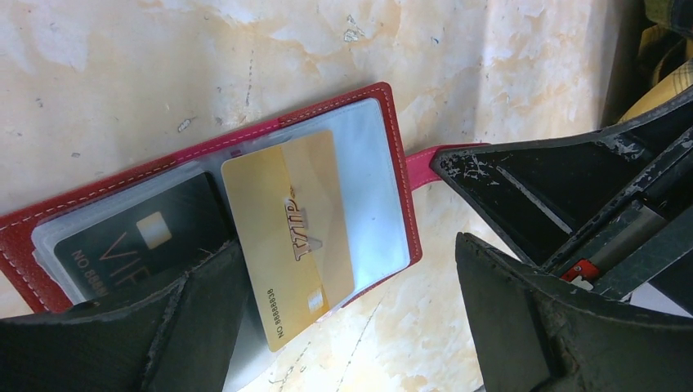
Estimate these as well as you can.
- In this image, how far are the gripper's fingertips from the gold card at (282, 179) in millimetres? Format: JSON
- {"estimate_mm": 39}
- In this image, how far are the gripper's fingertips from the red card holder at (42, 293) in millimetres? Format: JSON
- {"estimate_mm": 108}
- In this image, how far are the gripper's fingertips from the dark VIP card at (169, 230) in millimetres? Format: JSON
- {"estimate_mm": 70}
